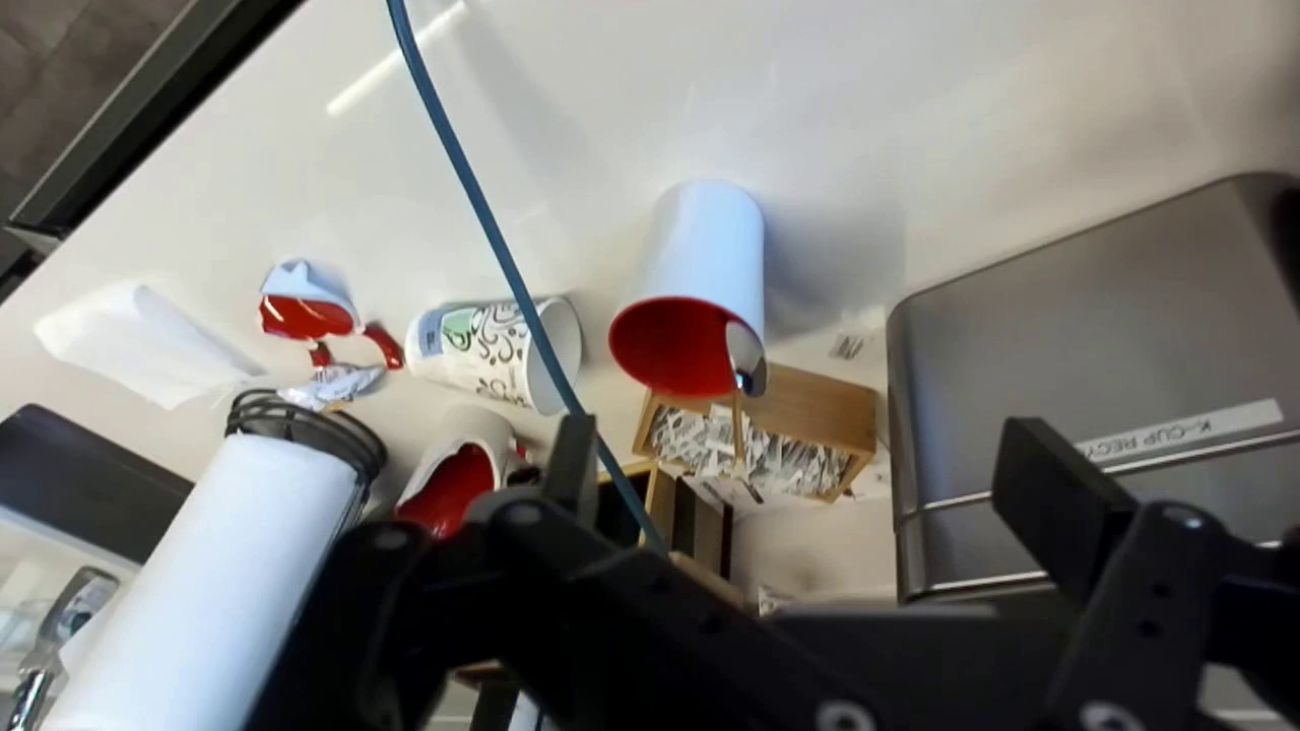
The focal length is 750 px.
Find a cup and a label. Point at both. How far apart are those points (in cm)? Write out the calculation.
Cup: at (697, 290), depth ≈ 39.0 cm
Label: at (1212, 424), depth ≈ 33.9 cm
Difference in the image plane ≈ 24.0 cm
Depth difference = 39.0 - 33.9 = 5.1 cm
Total distance = sqrt(difference in the image plane^2 + depth difference^2) = sqrt(24.0^2 + 5.1^2) = 24.5 cm
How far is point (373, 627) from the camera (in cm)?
9.0
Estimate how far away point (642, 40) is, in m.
0.40
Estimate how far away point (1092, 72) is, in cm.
37.6
